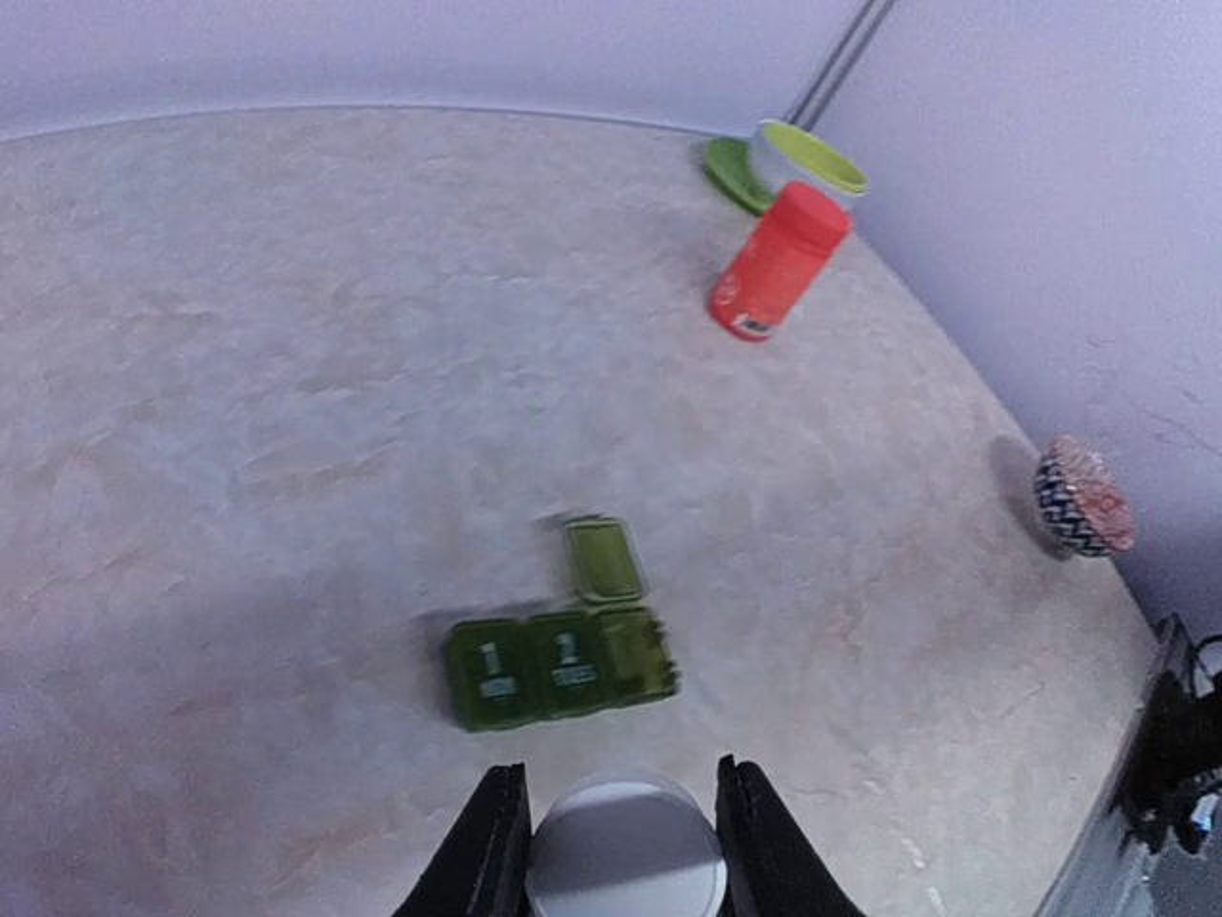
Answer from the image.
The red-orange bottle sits 39 centimetres from the camera.
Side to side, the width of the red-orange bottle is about 5 centimetres.
